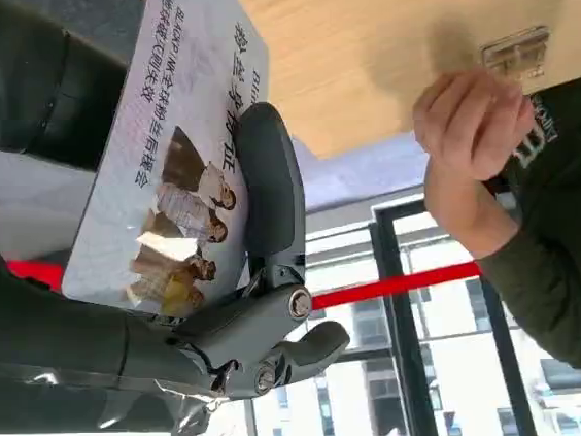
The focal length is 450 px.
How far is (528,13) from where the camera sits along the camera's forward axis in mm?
391

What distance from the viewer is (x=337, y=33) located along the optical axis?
0.366 meters

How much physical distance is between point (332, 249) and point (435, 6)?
372.9cm

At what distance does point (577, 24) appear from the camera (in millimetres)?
419

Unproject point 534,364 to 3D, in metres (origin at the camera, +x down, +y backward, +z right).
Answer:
(1.056, -3.271, 1.749)

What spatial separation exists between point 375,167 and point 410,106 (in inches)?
89.43

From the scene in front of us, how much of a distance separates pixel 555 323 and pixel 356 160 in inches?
77.37

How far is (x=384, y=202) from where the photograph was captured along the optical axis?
3.389 metres

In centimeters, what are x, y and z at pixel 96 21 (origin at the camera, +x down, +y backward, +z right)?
(-56.5, -124.8, -55.8)

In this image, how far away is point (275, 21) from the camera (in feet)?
1.109

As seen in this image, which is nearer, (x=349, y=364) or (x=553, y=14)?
(x=553, y=14)

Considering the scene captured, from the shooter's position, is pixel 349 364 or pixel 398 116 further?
pixel 349 364

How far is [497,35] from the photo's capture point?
41.5cm

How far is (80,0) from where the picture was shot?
116.4cm

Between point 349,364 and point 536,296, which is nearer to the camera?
point 536,296

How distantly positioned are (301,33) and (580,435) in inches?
145.32

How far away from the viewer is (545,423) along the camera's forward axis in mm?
3151
